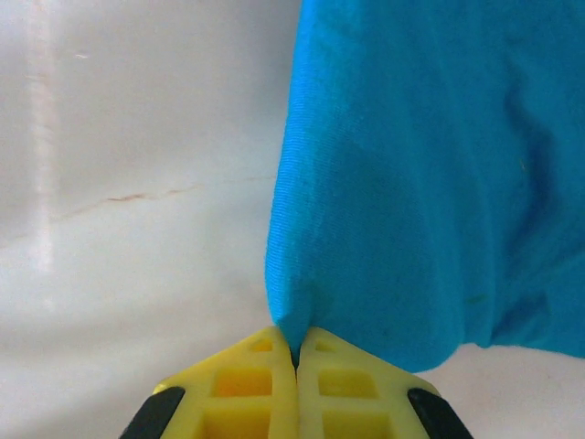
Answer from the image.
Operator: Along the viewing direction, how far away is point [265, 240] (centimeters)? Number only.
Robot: 16.6
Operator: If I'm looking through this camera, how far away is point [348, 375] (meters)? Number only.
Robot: 0.072
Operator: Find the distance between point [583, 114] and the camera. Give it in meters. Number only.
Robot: 0.183
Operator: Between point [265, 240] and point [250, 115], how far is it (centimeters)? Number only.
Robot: 5.6
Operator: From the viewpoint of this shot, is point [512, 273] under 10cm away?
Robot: no
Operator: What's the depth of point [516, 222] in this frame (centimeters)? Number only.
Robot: 18.9
